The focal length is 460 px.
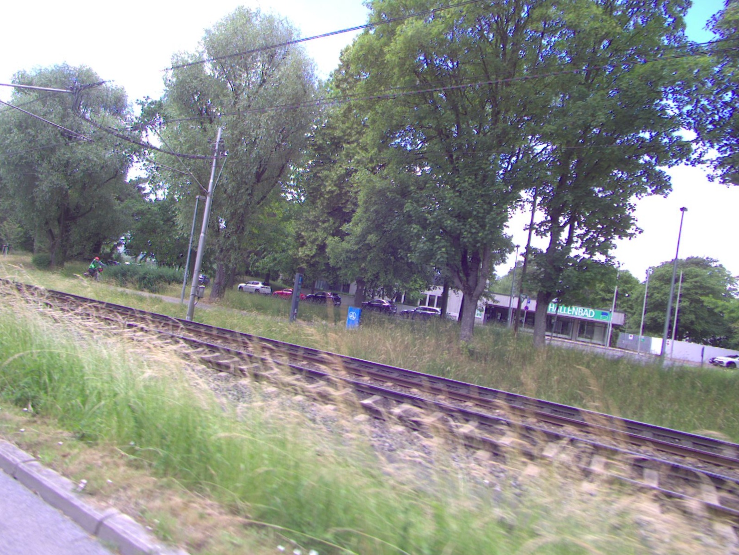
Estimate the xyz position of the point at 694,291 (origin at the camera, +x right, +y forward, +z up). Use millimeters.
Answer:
(41062, 57616, -1650)

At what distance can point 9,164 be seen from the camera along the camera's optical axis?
35.5m

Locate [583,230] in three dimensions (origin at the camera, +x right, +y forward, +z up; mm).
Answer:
(8878, 19026, 1884)

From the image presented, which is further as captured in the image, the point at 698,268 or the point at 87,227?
the point at 698,268

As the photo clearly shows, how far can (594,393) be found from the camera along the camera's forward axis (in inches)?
559

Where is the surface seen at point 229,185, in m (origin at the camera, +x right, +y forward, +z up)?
(-8.13, 26.58, 5.13)

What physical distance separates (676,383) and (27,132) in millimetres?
43932

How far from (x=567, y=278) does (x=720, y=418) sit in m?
5.72

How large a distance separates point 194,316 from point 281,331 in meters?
4.07

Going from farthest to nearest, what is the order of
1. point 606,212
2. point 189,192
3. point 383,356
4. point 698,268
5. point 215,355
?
point 698,268, point 189,192, point 383,356, point 606,212, point 215,355

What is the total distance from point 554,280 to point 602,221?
2720 mm

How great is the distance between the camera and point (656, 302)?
60.0 metres

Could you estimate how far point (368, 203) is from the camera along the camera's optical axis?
829 inches

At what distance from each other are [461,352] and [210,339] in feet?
29.3

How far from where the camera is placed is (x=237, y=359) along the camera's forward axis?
10.8m

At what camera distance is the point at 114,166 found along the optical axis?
37.5 meters

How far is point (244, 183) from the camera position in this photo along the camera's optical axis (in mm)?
27419

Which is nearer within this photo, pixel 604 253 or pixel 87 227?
pixel 604 253

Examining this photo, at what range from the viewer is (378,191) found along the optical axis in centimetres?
1910

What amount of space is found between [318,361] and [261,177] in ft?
63.1

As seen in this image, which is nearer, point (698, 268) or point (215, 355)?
point (215, 355)

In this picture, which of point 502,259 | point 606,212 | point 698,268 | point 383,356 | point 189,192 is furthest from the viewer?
point 698,268

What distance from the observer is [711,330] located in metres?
59.4
